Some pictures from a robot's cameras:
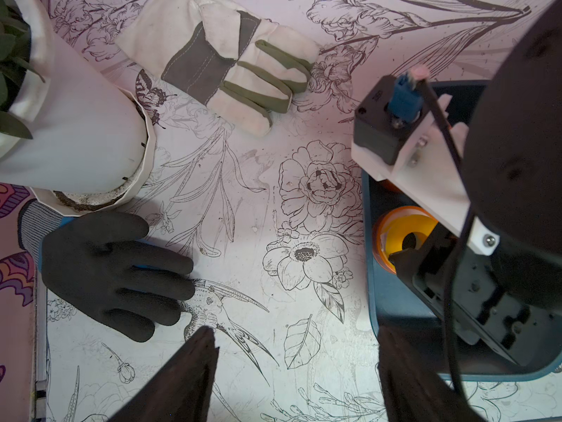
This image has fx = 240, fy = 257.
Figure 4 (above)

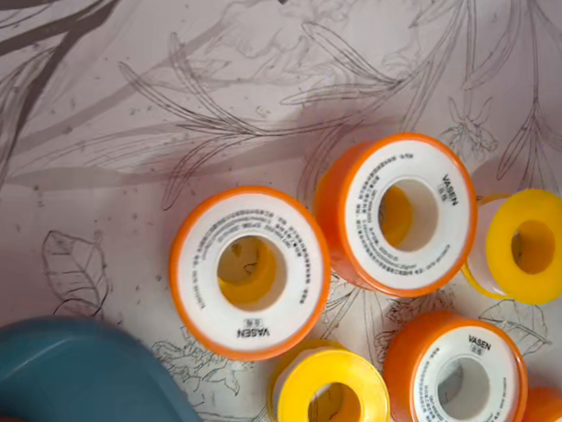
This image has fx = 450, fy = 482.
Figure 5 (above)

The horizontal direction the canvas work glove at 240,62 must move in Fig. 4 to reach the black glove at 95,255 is left.
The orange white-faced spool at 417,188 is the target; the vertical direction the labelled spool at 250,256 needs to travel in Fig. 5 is up.
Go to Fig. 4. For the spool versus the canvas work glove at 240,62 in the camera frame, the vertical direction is down.
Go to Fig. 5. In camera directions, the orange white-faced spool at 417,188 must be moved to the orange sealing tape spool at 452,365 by 0.029 m to the right, 0.086 m down and 0.026 m forward.
